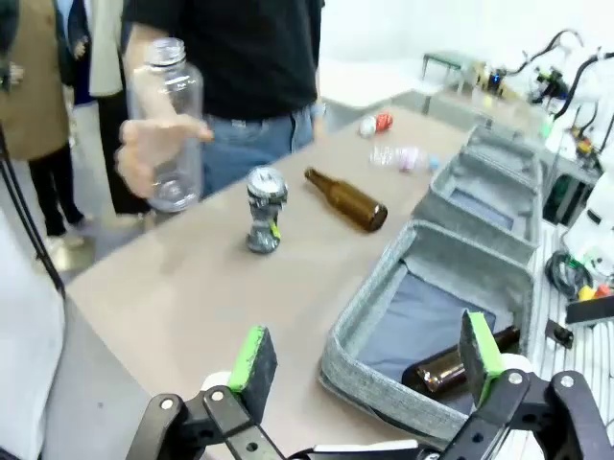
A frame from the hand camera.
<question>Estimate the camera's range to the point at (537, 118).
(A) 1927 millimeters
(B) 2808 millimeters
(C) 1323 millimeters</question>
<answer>(A)</answer>
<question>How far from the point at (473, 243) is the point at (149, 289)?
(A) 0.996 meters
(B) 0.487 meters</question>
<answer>(B)</answer>
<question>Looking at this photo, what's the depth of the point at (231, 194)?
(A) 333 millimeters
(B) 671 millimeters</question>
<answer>(B)</answer>
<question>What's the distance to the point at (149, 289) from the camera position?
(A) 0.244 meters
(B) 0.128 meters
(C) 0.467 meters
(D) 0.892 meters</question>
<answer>(C)</answer>
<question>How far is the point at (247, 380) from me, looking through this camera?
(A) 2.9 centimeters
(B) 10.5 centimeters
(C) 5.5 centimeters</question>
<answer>(B)</answer>
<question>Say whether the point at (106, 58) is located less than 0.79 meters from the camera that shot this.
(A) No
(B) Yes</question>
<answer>(A)</answer>
